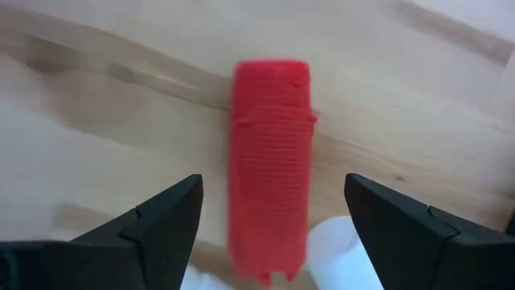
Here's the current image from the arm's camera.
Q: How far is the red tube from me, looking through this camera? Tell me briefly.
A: 127 mm from the camera.
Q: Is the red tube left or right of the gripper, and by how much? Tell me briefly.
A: Just about 4 mm to the left.
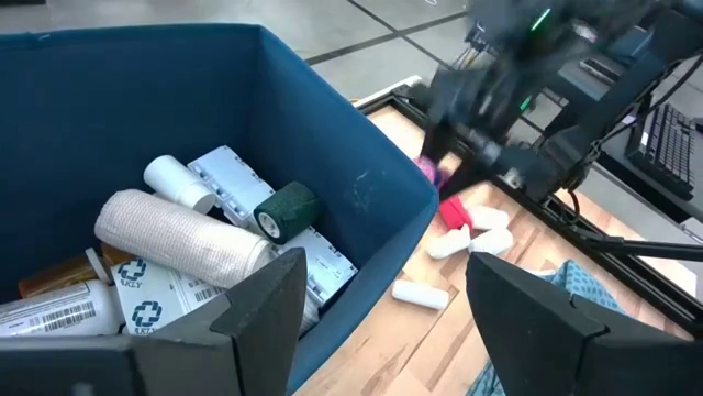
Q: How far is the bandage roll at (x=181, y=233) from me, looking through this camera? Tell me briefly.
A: 334 mm from the camera.
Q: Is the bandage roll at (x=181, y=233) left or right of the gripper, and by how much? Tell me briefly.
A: Just about 173 mm to the left.
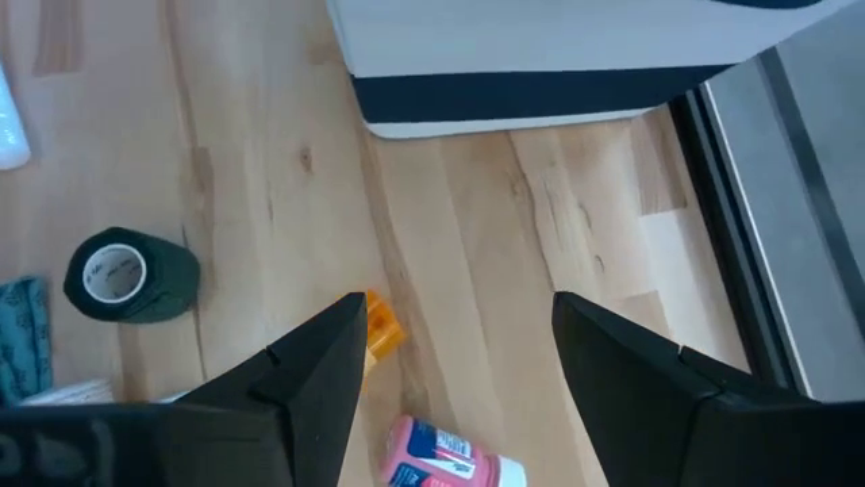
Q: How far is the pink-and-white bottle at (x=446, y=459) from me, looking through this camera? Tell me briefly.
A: 239 mm from the camera.
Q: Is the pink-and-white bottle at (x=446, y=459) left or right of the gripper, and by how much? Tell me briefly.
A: Just about 2 mm to the left.
